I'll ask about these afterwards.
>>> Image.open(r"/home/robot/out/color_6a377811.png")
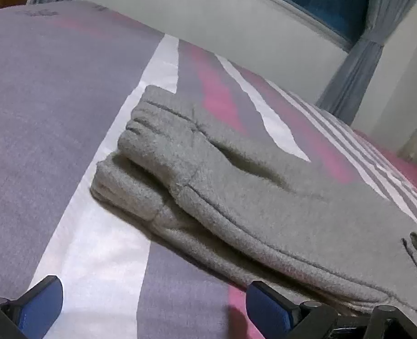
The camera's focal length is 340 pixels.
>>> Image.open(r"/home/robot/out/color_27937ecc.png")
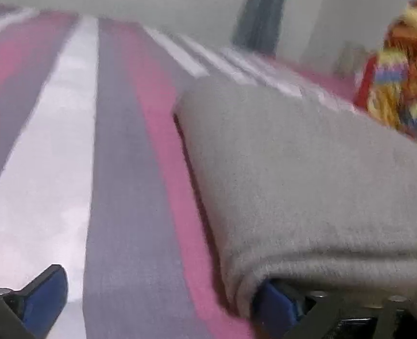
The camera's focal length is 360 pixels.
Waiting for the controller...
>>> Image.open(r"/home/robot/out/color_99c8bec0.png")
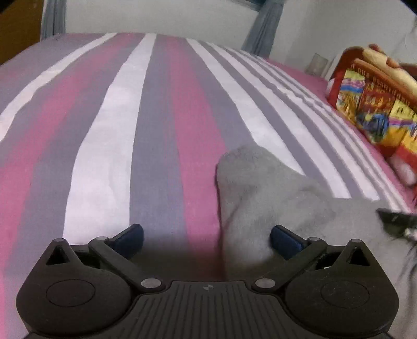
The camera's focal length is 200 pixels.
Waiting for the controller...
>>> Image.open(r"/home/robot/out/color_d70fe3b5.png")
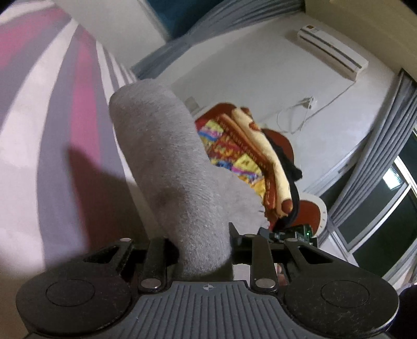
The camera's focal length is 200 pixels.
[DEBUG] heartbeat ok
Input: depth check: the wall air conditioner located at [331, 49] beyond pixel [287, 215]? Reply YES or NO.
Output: YES
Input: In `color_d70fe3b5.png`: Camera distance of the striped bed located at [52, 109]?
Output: 195 millimetres
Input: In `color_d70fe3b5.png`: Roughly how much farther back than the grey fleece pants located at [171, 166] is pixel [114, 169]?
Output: 161 millimetres
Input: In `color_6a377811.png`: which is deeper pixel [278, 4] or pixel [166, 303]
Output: Pixel [278, 4]
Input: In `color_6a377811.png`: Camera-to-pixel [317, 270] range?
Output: 178 millimetres
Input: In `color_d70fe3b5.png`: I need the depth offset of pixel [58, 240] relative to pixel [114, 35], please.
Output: -1144 millimetres
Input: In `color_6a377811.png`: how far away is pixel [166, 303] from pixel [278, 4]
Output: 2165 millimetres
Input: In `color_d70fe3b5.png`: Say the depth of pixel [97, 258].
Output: 75 millimetres
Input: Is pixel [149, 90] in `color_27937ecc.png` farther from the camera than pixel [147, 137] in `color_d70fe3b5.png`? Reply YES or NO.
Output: YES
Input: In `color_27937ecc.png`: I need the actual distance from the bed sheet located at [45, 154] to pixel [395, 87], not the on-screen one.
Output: 1017 millimetres
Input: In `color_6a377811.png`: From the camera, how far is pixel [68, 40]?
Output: 461 millimetres
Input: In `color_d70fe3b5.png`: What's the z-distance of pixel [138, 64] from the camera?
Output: 1667 millimetres
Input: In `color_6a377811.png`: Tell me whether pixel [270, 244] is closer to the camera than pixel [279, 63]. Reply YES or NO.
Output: YES
